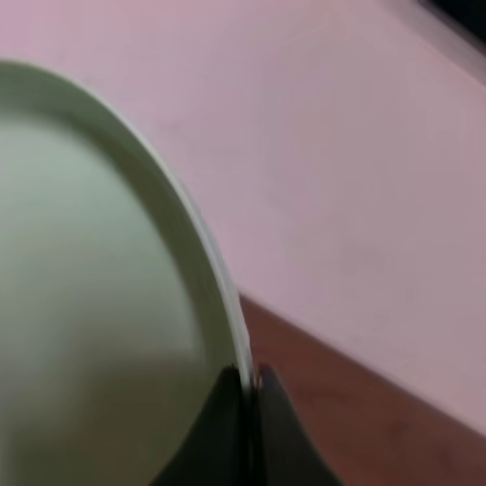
Operator: Should the end effector go left or right so it's aligned with the plate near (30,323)?
[a] left [b] right
Robot: [a] left
Operator: Robot, how far forward along the tool axis is the plate from your fingertips?
[a] 3.9 inches [b] 1.2 inches [c] 1.8 inches [d] 2.6 inches
Robot: [b] 1.2 inches
